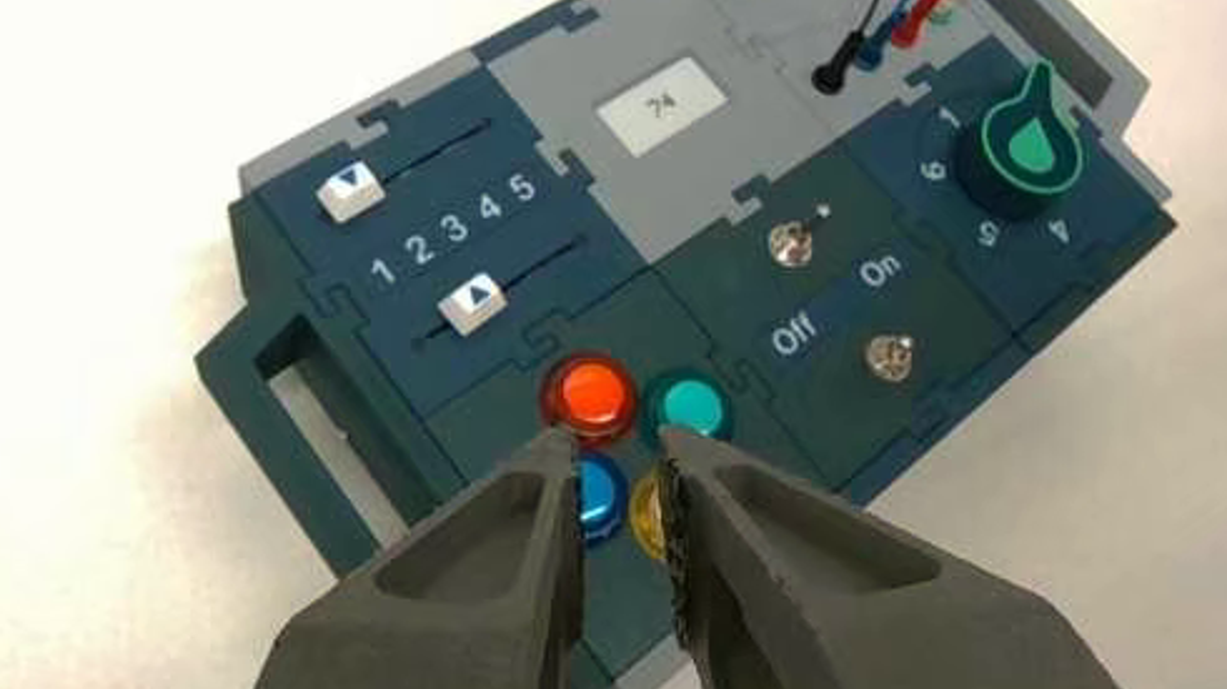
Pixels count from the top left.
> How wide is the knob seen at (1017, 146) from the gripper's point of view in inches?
1.9 in
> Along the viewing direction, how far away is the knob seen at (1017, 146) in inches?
16.4 in
